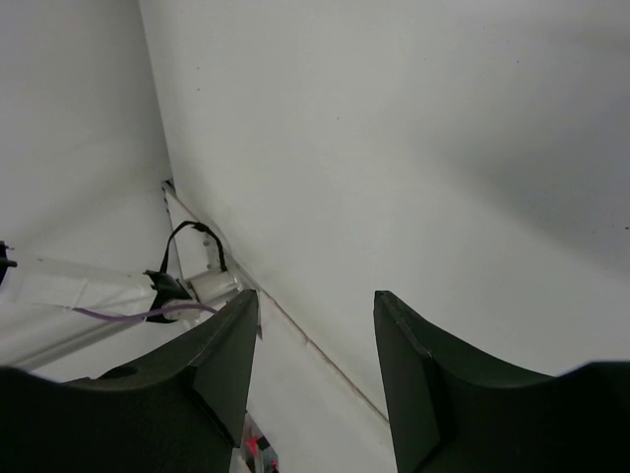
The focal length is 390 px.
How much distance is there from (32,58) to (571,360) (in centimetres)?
85.0

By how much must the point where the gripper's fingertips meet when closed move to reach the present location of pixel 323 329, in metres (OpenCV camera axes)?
(0.004, 0.096, 0.370)

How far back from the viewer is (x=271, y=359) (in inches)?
27.74

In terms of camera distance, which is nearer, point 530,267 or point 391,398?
point 391,398

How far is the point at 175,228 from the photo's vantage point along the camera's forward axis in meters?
0.911

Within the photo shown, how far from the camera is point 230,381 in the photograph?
0.102m

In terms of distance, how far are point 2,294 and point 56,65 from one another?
428mm

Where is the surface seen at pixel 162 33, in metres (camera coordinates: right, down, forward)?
(-0.247, -0.323, 0.594)

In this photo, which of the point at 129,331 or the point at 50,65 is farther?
the point at 129,331

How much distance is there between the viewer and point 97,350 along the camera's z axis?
1035mm

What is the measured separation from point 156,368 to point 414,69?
26.0 cm

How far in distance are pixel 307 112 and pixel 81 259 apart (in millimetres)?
750

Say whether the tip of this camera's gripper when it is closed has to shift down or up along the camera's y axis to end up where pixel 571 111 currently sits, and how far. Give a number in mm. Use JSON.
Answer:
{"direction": "up", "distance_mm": 90}

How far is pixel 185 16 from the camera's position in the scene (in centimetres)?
51.4

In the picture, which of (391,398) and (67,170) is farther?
(67,170)

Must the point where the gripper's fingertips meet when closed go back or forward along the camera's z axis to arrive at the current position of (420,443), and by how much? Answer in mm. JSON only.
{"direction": "back", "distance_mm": 66}

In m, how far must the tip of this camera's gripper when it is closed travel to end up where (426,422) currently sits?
0.076

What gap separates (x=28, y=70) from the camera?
647 millimetres

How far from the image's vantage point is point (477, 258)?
0.925 feet

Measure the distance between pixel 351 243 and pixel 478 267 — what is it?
144mm

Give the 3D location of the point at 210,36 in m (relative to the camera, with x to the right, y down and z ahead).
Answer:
(-0.141, -0.256, 0.482)

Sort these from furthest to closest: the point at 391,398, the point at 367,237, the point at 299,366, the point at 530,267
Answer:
the point at 299,366 > the point at 367,237 > the point at 530,267 > the point at 391,398

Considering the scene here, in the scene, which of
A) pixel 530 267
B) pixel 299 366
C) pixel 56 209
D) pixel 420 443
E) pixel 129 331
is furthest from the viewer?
pixel 129 331

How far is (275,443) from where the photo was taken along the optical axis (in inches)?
35.29

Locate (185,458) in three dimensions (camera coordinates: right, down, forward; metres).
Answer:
(-0.025, 0.039, 0.069)

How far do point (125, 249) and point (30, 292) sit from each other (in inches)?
18.29

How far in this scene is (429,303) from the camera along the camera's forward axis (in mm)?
339
